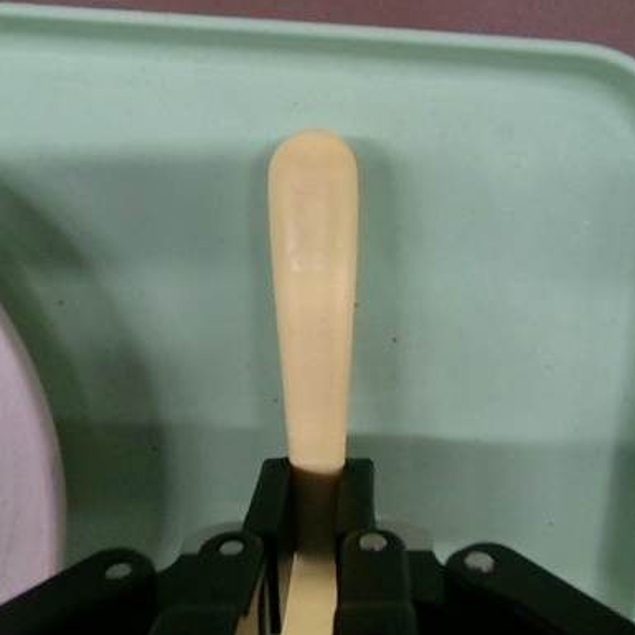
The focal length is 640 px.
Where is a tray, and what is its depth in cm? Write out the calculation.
Pixel: (86, 149)
Opposite edges: (222, 519), (275, 24)
Apparent size = sqrt((275 - 222)**2 + (519 - 24)**2) = 498 px
Physical size ~ 13.4 cm
Depth = focal length * physical size / apparent size = 640 * 13.4 / 498 = 17.2 cm
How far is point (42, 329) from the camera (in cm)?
17.5
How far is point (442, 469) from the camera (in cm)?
17.2
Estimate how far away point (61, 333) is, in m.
0.17
